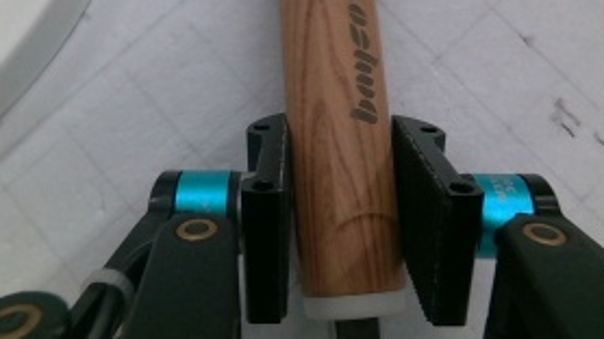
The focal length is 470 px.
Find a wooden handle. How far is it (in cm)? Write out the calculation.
Position in the image: (337, 116)
Opposite edges: (287, 86), (384, 77)
Apparent size = √((384 − 287)² + (86 − 77)²) = 97 px
Actual size ≈ 1.9 cm
Depth = focal length × actual size ÷ apparent size = 470 × 1.9 ÷ 97 = 9.2 cm
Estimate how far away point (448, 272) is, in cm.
7.2
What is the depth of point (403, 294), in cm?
8.3
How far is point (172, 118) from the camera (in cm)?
11.5
